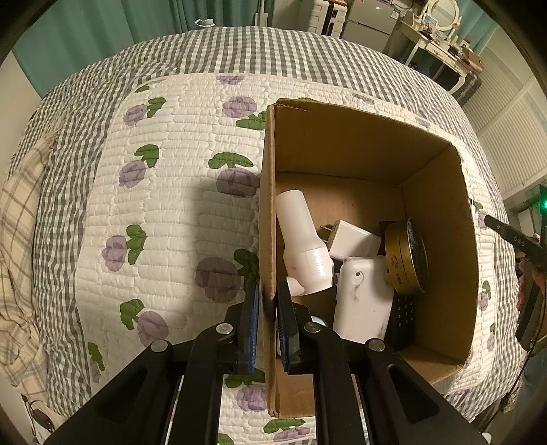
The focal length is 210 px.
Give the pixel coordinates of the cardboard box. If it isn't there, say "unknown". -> (441, 212)
